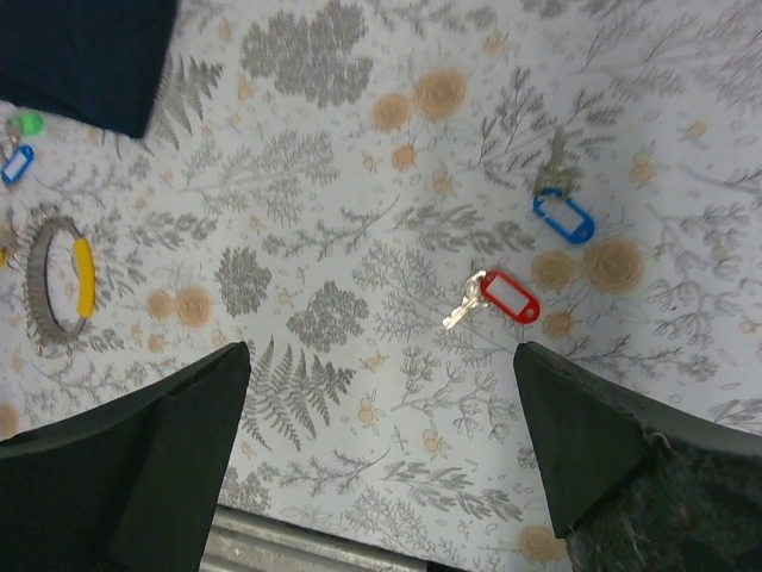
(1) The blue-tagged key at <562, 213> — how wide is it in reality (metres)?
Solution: Around 0.023 m, I'd say.
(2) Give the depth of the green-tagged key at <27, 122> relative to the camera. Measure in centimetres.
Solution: Around 49.6 cm.
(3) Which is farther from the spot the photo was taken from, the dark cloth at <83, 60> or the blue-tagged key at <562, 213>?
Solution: The dark cloth is more distant.
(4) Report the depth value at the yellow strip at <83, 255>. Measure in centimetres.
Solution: Roughly 47.4 cm from the viewpoint.
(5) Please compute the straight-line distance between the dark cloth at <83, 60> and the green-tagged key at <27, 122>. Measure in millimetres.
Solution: Looks like 119 mm.
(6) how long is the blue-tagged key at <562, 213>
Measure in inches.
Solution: Approximately 1.9 in.
